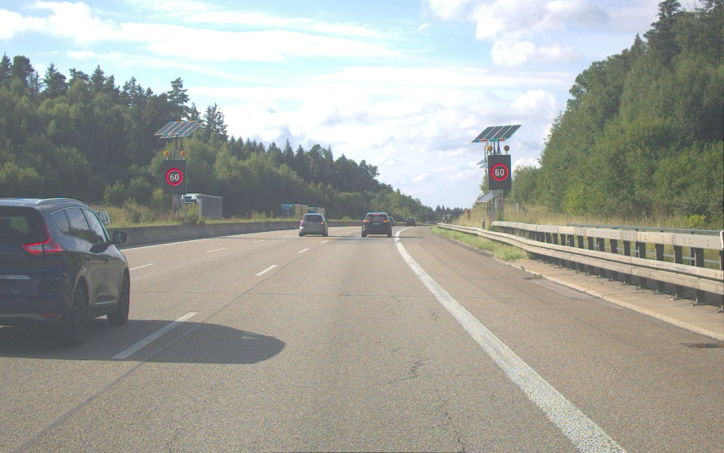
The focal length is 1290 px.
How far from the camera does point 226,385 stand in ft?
37.7

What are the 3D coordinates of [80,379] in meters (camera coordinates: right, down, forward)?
(-2.54, 1.43, 11.74)

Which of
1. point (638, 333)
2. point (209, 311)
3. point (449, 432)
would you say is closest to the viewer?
point (449, 432)

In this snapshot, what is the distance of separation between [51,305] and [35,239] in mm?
654

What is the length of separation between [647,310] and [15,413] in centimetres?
1251

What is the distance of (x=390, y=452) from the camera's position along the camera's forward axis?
324 inches

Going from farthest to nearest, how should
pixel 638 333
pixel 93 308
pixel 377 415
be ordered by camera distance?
pixel 638 333, pixel 93 308, pixel 377 415

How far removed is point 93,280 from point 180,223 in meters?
58.0

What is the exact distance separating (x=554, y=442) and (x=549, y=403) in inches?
72.7

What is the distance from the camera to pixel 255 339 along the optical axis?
15.6 metres

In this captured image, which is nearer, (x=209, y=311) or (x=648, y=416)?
(x=648, y=416)

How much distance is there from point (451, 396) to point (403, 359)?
103 inches

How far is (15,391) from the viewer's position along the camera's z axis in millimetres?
10958

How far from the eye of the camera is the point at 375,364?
1308 centimetres

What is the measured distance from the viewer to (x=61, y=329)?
12.9 m

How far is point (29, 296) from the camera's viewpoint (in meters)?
12.1

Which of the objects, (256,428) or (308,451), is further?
(256,428)

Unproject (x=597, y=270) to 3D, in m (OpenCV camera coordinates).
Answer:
(5.56, 1.14, 30.27)

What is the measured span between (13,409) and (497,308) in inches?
457

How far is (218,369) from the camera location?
12.6 m

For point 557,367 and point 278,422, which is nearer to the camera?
point 278,422

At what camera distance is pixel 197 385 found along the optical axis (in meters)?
11.4

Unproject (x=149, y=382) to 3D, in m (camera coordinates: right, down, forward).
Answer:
(-1.88, 1.42, 11.57)
